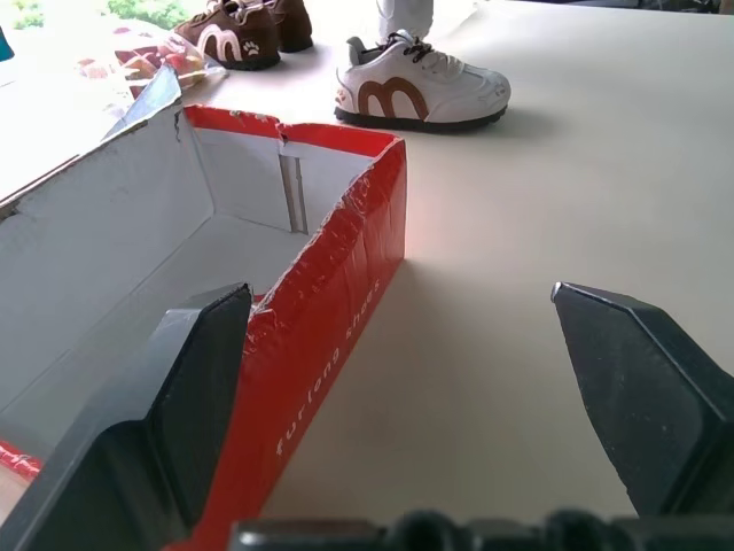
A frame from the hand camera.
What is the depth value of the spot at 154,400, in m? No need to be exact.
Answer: Its depth is about 0.06m.
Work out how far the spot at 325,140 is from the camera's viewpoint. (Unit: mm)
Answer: About 252mm.
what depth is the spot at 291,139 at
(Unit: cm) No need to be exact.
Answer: About 26cm from the camera.
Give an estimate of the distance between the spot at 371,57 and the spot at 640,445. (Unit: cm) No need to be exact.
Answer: About 40cm apart.
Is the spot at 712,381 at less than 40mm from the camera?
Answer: no
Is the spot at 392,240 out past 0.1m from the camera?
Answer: yes
